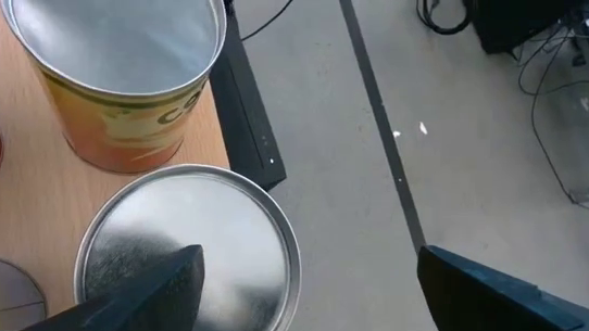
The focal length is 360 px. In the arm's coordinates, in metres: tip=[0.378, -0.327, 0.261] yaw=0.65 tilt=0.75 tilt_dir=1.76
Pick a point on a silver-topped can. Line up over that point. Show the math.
Silver-topped can: pixel (236, 261)
Spot straight below the gripper: (288, 265)
Offset right in the picture ≈ -0.019 m
Offset up in the picture ≈ 0.001 m
Picture right, in the arm's axes = (cos(yaw), sin(yaw)) = (cos(0.65), sin(0.65)) = (0.796, 0.605)
Picture up, in the arm's axes = (-sin(yaw), cos(yaw)) = (-0.605, 0.796)
Move = offset right × picture right + offset up × picture up = -0.019 × (0.796, 0.605) + 0.001 × (-0.605, 0.796) = (-0.016, -0.011) m
New position = tip + move = (0.378, -0.327) + (-0.016, -0.011) = (0.362, -0.338) m
Distance to move = √((-0.016)² + (-0.011)²) = 0.019 m
Lined up before the move (within 0.02 m)? 0.019 < 0.02, so yes
